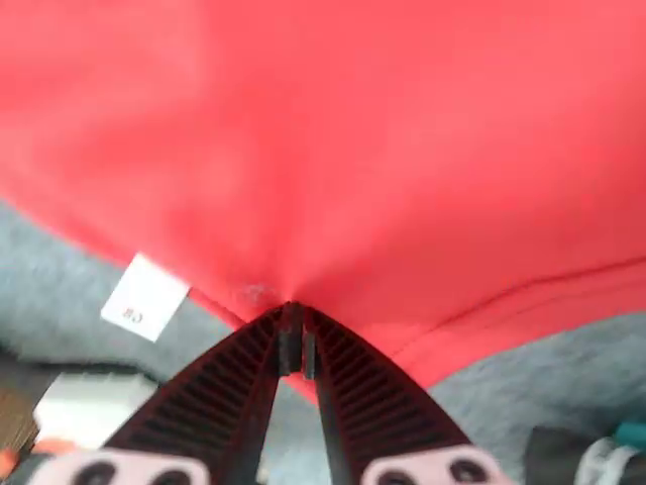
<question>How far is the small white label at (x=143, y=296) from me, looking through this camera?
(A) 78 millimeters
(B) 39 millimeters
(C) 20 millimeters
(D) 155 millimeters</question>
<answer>(D) 155 millimeters</answer>
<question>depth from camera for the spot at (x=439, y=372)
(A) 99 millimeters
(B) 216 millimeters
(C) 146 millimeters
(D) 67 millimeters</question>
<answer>(C) 146 millimeters</answer>
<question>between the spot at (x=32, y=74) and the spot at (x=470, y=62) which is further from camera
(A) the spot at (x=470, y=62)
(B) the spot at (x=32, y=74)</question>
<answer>(B) the spot at (x=32, y=74)</answer>
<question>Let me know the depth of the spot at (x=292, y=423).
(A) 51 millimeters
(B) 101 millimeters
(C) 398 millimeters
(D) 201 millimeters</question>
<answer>(D) 201 millimeters</answer>
